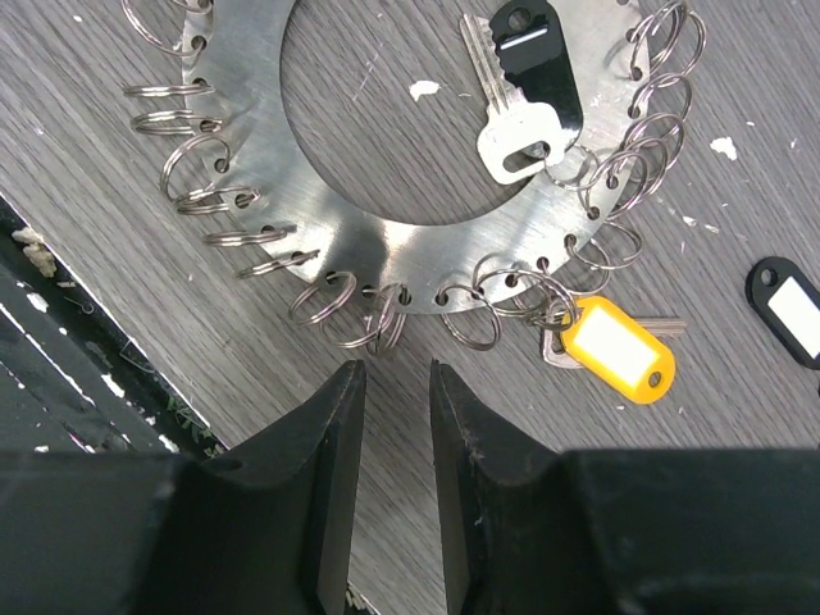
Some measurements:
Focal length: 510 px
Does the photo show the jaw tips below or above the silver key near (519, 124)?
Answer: below
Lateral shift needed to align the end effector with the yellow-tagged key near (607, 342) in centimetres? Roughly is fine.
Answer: 7 cm to the right
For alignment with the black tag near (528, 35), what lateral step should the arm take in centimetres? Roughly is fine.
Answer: 4 cm to the right
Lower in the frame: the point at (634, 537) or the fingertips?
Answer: the point at (634, 537)
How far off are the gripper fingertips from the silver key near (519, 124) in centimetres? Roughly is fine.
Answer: 8 cm
